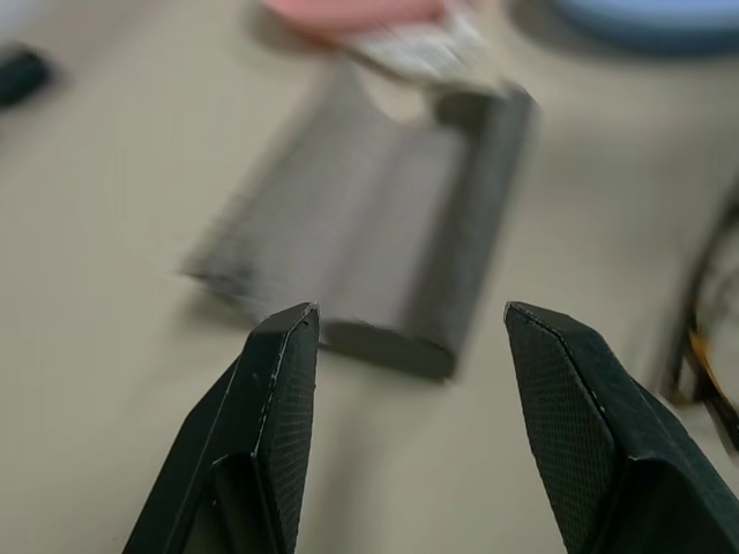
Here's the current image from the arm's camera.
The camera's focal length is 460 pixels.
The difference in camera distance, the point at [413, 51] minus the point at [355, 293], is 8.6 cm.
The difference in camera distance, the point at [437, 103] minus the point at [502, 206], is 6.0 cm.
A straight line from the case located at [382, 231] to the point at [396, 176] would be 4.0 cm long.
